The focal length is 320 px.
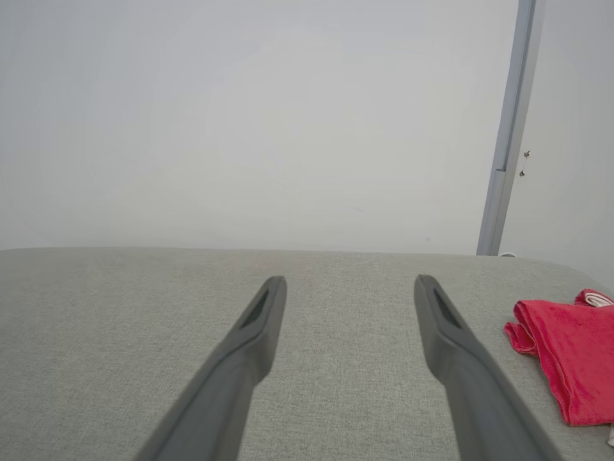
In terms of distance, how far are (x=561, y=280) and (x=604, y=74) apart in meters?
0.458

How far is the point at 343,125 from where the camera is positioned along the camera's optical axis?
589 mm

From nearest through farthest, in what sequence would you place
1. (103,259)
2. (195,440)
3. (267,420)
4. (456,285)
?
(195,440) → (267,420) → (456,285) → (103,259)

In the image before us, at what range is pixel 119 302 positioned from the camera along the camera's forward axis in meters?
0.397

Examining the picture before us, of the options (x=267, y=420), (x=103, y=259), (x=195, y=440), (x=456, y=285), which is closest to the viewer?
(x=195, y=440)

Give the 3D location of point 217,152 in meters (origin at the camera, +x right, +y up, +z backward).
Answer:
(-0.174, 0.155, -0.641)

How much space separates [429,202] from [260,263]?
1.229 ft

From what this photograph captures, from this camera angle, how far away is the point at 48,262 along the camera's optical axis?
0.535m

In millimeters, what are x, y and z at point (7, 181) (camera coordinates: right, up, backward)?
(-639, 105, -722)

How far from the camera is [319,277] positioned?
1.355ft

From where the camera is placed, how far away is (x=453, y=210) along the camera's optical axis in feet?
2.069

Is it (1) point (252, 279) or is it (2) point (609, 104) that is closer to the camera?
(1) point (252, 279)

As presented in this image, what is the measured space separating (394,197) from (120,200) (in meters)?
0.577

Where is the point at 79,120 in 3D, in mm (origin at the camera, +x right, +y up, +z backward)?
(-435, 212, -641)

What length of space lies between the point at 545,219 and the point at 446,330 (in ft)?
2.562

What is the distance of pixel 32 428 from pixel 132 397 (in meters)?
0.074

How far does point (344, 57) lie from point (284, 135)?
17.5cm

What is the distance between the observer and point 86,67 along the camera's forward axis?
59.2cm

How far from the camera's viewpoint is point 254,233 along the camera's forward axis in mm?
706

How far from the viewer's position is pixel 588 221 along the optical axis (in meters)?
0.652

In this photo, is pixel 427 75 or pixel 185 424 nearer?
pixel 185 424

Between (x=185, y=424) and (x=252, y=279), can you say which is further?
(x=252, y=279)

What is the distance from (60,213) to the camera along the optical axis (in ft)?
2.423
